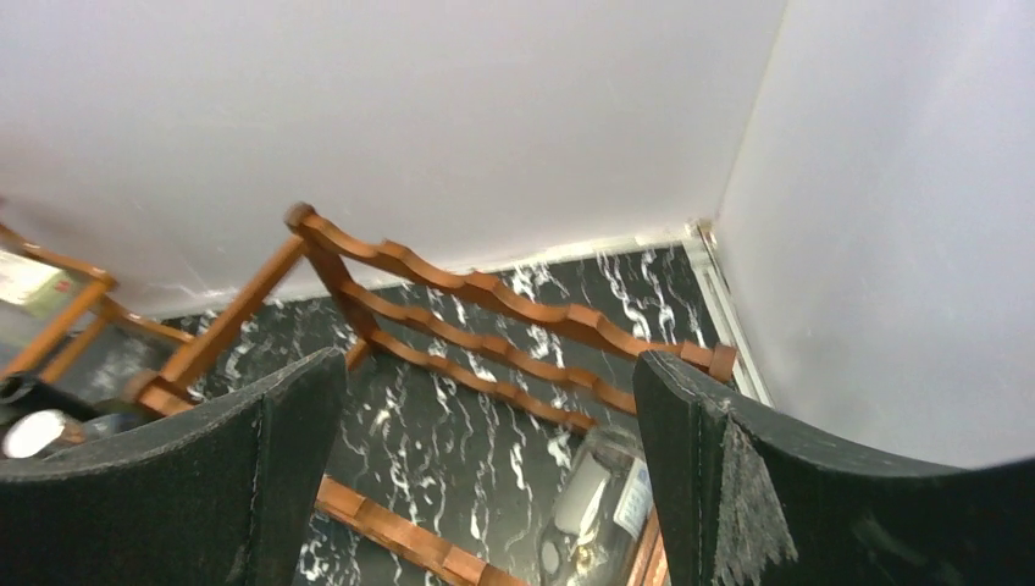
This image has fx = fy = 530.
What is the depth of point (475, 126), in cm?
64.0
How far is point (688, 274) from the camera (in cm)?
77.4
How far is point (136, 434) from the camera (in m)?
0.09
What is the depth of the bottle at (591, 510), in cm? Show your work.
Actual size ≈ 8.7 cm
Opposite edges: (558, 499), (643, 527)
Size in pixels = sqrt((643 - 558)^2 + (527 - 499)^2) = 89 px
Distance = focal length * actual size / size in pixels = 530 * 8.7 / 89 = 51.8 cm
